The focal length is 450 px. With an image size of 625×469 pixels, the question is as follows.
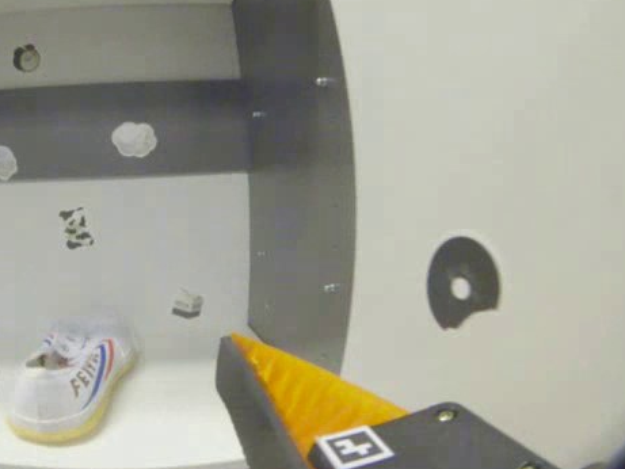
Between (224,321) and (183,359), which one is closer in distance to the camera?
(183,359)

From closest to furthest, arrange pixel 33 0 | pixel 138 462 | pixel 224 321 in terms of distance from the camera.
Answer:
pixel 138 462
pixel 33 0
pixel 224 321

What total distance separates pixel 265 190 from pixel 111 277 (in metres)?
0.208

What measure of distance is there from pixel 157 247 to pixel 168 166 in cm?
10.8

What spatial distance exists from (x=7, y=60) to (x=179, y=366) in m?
0.441

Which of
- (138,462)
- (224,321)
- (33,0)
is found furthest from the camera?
(224,321)

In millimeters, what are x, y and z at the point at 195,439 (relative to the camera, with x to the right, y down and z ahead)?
(-64, 170, 279)

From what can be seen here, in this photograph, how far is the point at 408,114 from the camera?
0.649ft

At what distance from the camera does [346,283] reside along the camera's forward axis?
291 millimetres

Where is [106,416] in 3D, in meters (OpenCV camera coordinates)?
(-0.140, 0.170, 0.290)

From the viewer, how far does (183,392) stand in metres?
0.354

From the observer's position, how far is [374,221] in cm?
23.3

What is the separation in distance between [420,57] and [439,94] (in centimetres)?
2.2

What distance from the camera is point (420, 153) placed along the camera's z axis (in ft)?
0.638

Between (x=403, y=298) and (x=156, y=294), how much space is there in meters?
0.355

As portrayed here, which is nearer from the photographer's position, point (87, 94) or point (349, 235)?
point (349, 235)

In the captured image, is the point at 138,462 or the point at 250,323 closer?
the point at 138,462

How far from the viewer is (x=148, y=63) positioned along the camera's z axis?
17.25 inches

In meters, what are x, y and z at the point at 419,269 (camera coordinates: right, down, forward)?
(0.052, 0.019, 0.201)

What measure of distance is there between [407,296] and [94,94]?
0.414 meters

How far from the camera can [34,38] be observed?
0.375 meters

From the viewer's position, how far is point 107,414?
295 millimetres

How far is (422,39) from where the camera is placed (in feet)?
0.581
